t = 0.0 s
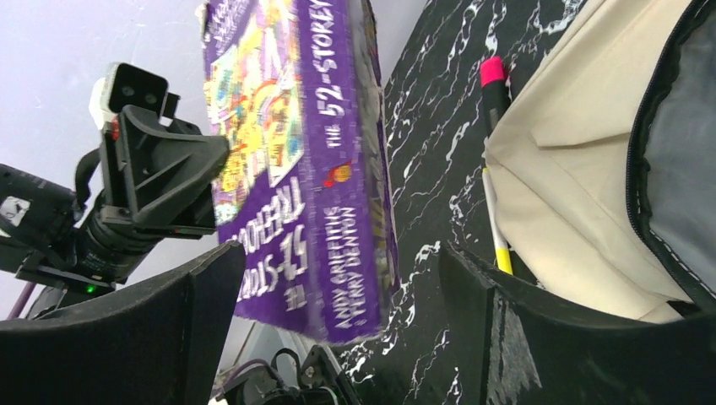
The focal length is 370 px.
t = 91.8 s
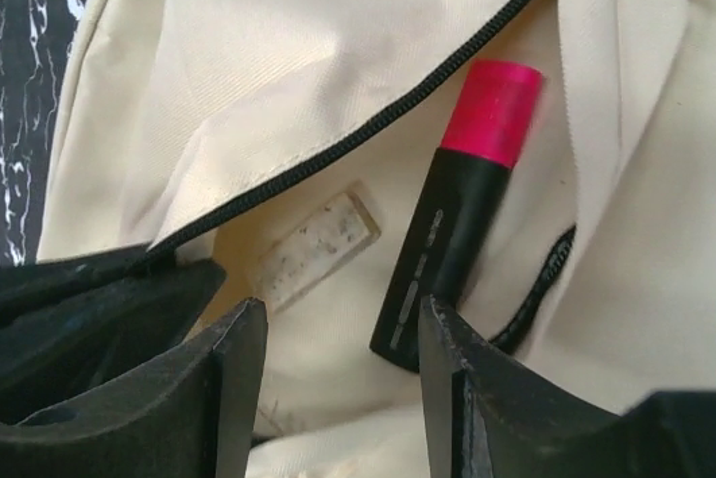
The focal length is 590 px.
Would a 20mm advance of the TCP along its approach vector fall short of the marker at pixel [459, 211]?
Yep.

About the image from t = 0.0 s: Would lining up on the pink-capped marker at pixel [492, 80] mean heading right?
Yep.

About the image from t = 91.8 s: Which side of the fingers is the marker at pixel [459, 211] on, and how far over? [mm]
right by 36

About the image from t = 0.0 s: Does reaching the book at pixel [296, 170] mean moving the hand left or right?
left

